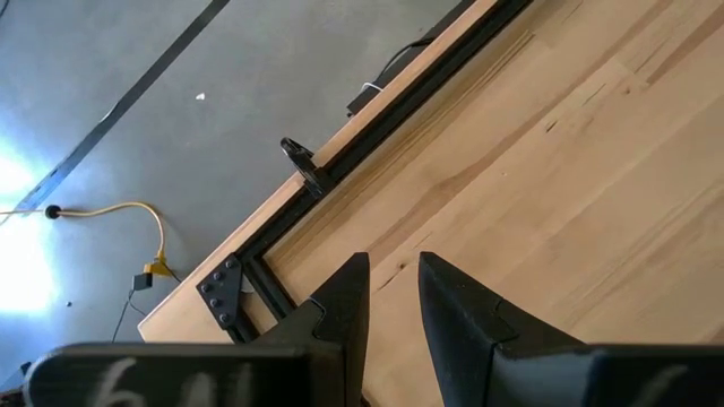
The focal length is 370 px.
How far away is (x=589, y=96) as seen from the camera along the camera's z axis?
1.143 ft

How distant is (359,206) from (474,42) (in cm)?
20.9

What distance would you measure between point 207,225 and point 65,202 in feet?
2.712

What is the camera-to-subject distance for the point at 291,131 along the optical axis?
4.650 feet

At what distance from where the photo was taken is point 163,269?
1.444 m

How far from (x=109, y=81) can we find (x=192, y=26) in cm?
50.6

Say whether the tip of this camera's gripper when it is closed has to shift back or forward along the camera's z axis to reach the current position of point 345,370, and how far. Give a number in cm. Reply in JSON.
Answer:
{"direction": "back", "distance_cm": 5.3}

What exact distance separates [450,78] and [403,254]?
0.631 feet

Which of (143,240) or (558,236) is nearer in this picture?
(558,236)

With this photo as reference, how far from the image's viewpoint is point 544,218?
0.346 m

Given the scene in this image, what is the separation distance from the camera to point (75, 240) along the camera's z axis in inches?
65.32

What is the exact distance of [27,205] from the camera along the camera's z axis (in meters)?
1.777

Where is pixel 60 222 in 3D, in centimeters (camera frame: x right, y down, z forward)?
(-143.0, 7.2, 170.2)

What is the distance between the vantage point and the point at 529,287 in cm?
34.1

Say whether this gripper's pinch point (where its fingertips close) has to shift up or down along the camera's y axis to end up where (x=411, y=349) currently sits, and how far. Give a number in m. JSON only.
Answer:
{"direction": "down", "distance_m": 0.123}

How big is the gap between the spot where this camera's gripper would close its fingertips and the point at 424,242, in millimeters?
270

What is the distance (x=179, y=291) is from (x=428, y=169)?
0.324 m

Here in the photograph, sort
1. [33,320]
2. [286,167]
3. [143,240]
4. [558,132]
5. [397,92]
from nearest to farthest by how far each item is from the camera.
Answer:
[558,132]
[397,92]
[286,167]
[143,240]
[33,320]

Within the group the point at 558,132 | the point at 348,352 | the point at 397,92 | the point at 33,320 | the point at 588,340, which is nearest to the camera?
the point at 348,352

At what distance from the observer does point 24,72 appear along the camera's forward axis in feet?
6.231

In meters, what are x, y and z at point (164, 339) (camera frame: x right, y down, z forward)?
(-0.242, 0.161, 0.439)

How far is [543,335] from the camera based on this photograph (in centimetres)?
6.1

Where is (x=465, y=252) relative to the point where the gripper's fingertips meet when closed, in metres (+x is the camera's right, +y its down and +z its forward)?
(0.090, 0.026, 0.252)

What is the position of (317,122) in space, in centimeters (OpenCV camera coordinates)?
(-18.0, -32.0, 139.2)

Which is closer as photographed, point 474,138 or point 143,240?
point 474,138
